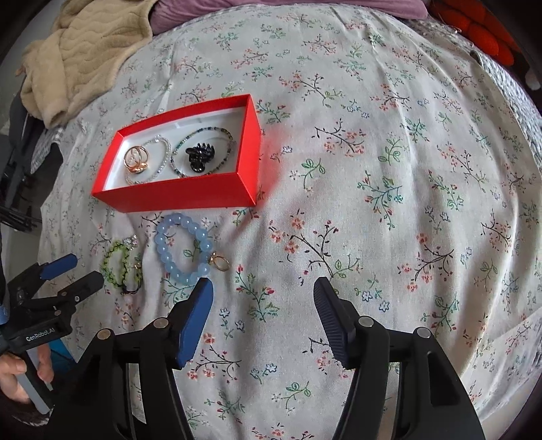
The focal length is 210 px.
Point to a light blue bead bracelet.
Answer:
(183, 267)

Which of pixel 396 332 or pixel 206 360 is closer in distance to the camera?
pixel 396 332

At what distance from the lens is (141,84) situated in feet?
0.97

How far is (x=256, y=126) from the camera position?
0.614ft

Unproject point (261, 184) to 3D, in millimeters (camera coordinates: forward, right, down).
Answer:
(194, -4, -42)

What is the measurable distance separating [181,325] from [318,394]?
143 mm

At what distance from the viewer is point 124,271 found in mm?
204

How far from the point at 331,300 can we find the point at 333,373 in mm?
101

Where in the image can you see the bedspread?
[389,202]

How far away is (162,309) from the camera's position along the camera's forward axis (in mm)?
180

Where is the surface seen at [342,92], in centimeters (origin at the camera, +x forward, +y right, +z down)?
(20.4, 9.5, -16.9)

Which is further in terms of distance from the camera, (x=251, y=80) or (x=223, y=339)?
(x=251, y=80)

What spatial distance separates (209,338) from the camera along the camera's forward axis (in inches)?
6.62

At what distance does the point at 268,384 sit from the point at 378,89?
348 millimetres

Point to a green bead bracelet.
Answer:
[115, 267]

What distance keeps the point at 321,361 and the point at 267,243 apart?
0.11 meters

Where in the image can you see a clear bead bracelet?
(162, 158)

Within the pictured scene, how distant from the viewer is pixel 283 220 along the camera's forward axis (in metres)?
0.18

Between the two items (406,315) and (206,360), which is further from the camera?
(206,360)

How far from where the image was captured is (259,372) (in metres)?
0.15

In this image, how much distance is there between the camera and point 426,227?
150 millimetres

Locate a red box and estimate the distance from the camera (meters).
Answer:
[176, 198], 0.180 meters

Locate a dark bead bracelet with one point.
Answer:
[216,132]
